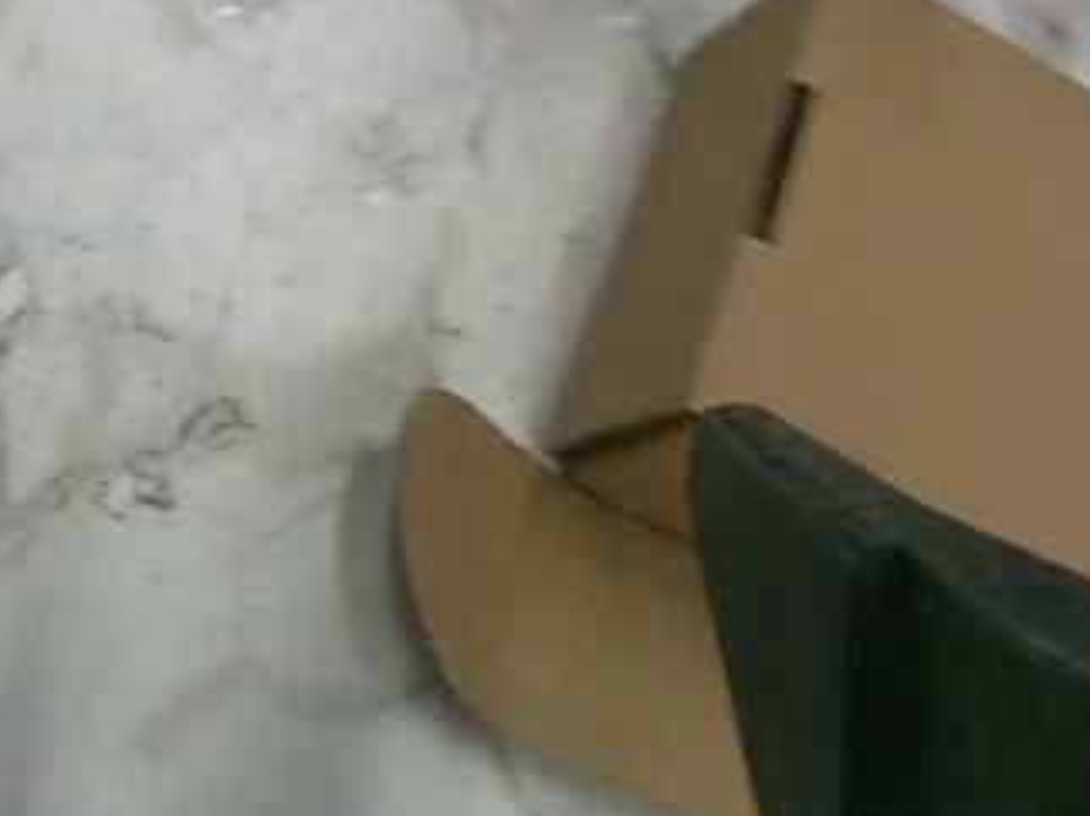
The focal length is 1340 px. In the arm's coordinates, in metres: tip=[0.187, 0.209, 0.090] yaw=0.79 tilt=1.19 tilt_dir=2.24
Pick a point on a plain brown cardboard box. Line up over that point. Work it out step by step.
Plain brown cardboard box: at (902, 242)
Spot straight below the gripper: (198, 511)
Offset right in the image ≈ 0.103 m
Offset up in the image ≈ 0.038 m
Image right, in the arm's axes = (cos(yaw), sin(yaw)) = (cos(0.79), sin(0.79)) = (0.704, 0.710)
Image up, in the arm's axes = (-sin(yaw), cos(yaw)) = (-0.710, 0.704)
Move = offset right * image right + offset up * image up = 0.103 * (0.704, 0.710) + 0.038 * (-0.710, 0.704) = (0.046, 0.100) m
Goal = tip + move = (0.187, 0.209) + (0.046, 0.100) = (0.233, 0.309) m
Distance to move = sqrt(0.046^2 + 0.100^2) = 0.110 m
Already lined up (within 0.02 m)? 0.110 >= 0.02, so no
